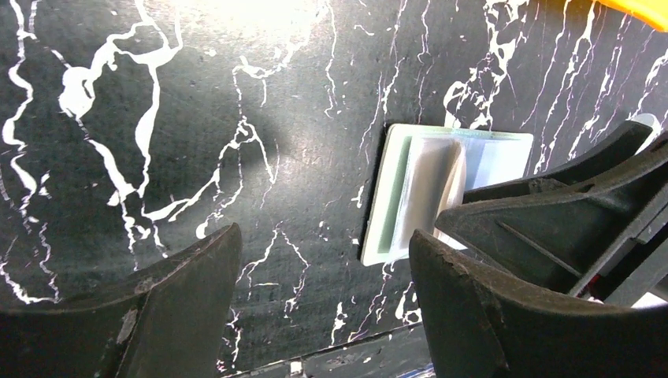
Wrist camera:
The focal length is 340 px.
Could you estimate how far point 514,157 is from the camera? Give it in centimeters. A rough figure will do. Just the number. 29
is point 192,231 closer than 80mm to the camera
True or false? False
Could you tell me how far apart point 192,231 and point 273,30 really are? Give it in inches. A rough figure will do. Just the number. 4
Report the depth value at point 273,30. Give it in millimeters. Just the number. 166
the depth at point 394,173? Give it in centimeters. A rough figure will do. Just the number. 23
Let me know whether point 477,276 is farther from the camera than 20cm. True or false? False
